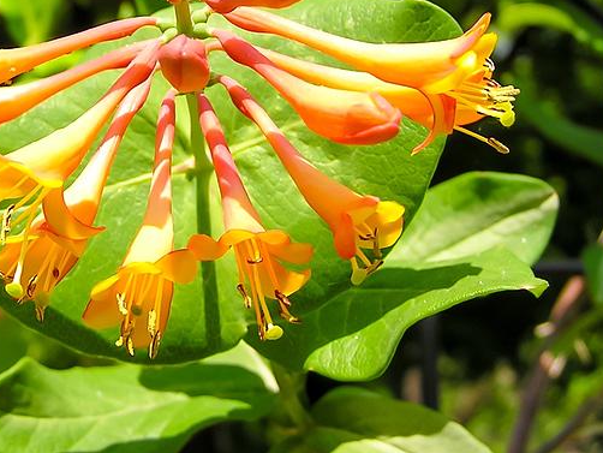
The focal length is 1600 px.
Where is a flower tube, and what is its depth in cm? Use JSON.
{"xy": [148, 258], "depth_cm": 24.1}
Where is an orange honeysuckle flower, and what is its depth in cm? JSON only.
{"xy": [412, 67], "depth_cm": 24.5}
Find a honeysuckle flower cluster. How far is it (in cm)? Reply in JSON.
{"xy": [179, 55], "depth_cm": 23.3}
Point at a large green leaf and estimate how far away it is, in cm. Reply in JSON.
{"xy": [257, 164], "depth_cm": 27.0}
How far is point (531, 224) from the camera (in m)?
0.305
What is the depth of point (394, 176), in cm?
26.0
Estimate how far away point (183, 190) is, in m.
0.270
